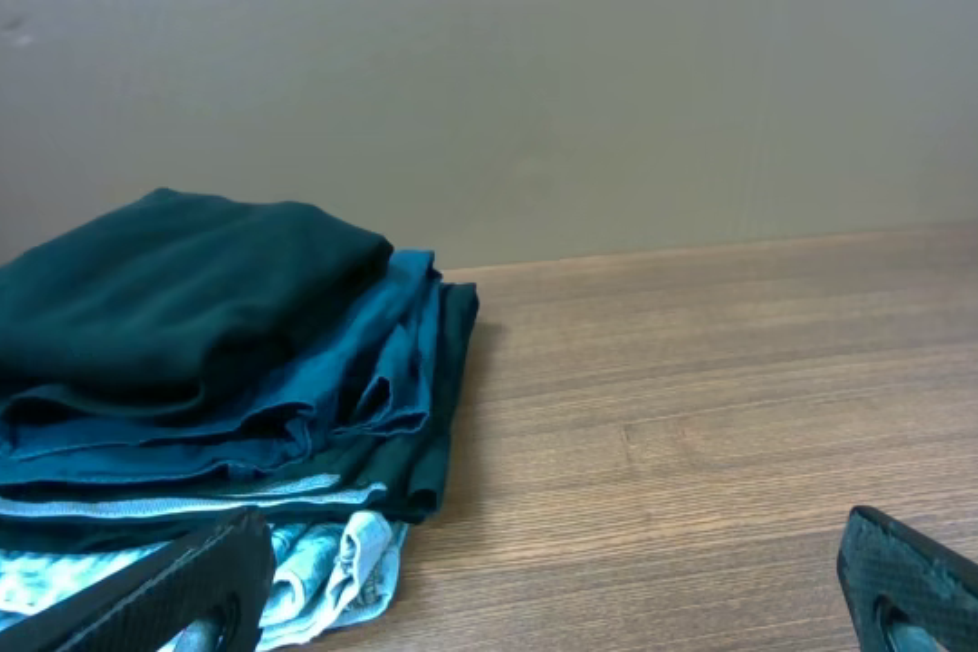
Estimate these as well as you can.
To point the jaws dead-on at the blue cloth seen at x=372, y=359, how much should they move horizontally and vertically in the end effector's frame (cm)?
It's 10.5 cm to the left and 8.8 cm down.
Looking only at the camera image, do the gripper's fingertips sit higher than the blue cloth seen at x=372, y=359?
No.
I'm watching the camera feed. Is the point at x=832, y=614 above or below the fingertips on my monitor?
The point at x=832, y=614 appears below the fingertips in the picture.
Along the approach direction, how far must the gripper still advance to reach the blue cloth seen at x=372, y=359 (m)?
About 0.215 m, forward only.
